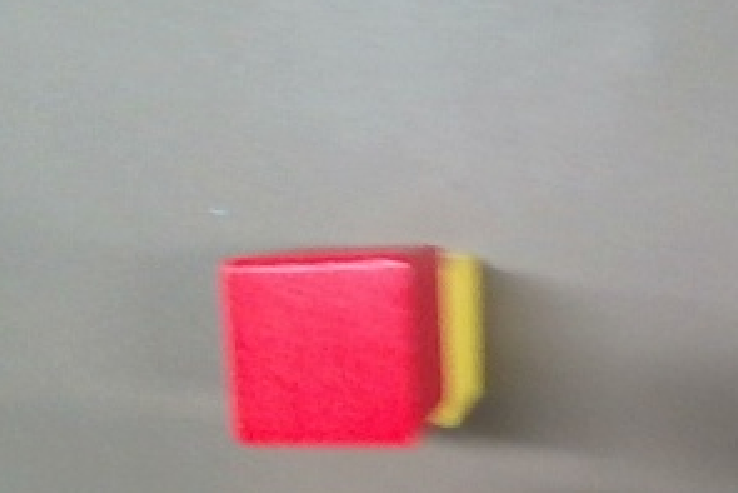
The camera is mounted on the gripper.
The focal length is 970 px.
1. I need to know which is nearer the camera, the yellow block near 474,351 or the red block near 333,354. Answer in a sentence.
The closer one is the red block.
2. In this image, is the red block near 333,354 narrower than 39 millimetres?
no
